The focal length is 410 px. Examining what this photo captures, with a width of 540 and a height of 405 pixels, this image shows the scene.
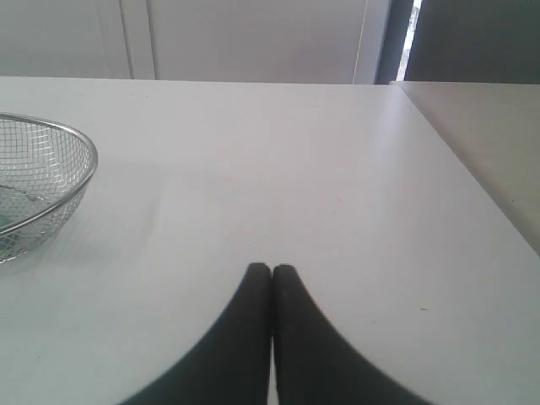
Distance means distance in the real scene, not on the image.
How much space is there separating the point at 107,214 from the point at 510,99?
673mm

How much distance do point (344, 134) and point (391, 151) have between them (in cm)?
7.0

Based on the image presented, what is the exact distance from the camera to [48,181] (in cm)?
42.4

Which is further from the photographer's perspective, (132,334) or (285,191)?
(285,191)

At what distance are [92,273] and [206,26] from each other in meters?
0.867

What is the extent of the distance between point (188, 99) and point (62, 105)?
0.184m

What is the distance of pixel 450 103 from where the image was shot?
694 millimetres

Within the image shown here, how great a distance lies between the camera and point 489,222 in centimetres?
42.3

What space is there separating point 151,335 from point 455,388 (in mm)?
208

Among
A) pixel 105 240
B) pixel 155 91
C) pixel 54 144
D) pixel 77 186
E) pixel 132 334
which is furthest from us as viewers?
pixel 155 91

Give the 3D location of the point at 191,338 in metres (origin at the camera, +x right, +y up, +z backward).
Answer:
(-0.055, -0.110, -0.297)

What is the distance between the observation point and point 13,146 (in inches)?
17.44

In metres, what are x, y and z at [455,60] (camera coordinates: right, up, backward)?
(0.441, 0.295, -0.995)

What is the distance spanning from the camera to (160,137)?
1.797ft

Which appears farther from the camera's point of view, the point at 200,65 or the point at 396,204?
the point at 200,65

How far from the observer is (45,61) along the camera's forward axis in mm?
1079

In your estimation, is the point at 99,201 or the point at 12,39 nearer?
the point at 99,201

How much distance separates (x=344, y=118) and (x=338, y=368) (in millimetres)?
573

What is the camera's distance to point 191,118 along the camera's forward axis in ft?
1.967

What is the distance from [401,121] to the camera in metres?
0.623

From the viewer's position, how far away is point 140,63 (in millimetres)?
1114

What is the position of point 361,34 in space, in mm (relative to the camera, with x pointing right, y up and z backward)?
(246, 401, -1115)

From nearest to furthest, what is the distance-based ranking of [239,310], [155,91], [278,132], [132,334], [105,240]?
1. [239,310]
2. [132,334]
3. [105,240]
4. [278,132]
5. [155,91]
